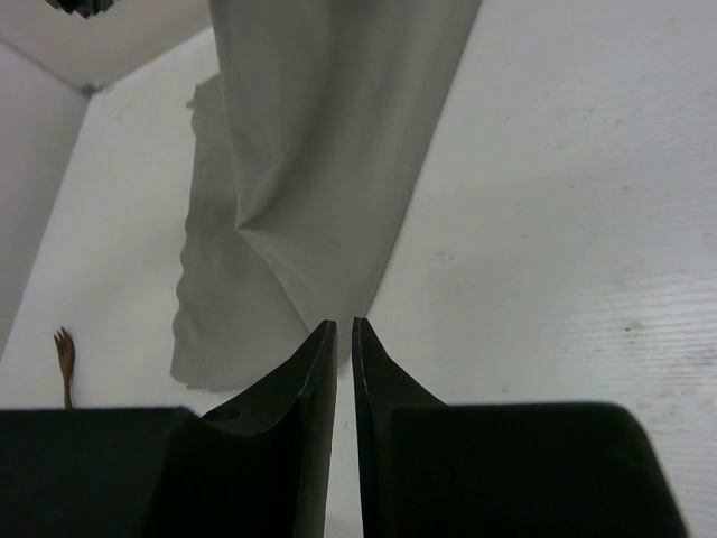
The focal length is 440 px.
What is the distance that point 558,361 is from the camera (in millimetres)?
232

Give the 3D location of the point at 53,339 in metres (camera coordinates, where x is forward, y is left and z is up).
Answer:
(0.527, 0.370, -0.080)

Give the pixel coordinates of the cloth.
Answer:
[325,146]

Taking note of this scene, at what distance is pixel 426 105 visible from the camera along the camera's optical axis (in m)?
0.330

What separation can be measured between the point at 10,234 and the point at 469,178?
71.1 cm

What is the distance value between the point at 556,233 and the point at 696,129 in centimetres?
8.8

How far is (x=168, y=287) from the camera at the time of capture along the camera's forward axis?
431 mm

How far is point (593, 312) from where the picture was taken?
0.231 m

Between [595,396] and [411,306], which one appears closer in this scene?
[595,396]

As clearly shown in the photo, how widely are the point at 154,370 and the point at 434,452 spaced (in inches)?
16.85

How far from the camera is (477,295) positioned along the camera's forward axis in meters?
0.267

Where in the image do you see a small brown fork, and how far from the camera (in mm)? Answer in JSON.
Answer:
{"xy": [65, 355], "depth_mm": 492}

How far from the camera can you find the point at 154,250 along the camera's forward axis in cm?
46.7

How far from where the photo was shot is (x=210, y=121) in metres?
0.476

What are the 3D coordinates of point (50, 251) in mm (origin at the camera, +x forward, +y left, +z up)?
(615, 435, 29)

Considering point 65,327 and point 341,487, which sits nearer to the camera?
point 341,487

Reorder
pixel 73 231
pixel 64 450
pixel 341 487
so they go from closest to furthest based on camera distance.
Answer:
pixel 64 450, pixel 341 487, pixel 73 231

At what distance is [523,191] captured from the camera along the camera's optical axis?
0.893ft

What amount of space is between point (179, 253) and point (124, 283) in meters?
0.095
